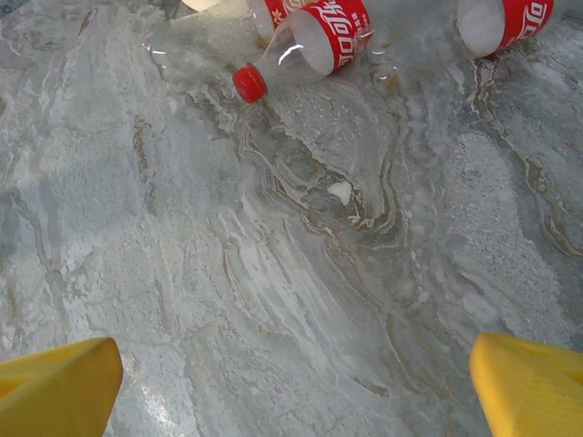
If I tell a helper to swap the red cap at <248, 81> with the bottle at <425, 35>, in which direction would they carry the red cap at <248, 81> across the image, left or right?
Right
If the gripper slid straight sideways into the bottle at <425, 35>, which side of the bottle at <425, 35>, as the camera sees it, would not take the hit, left or right?
Right
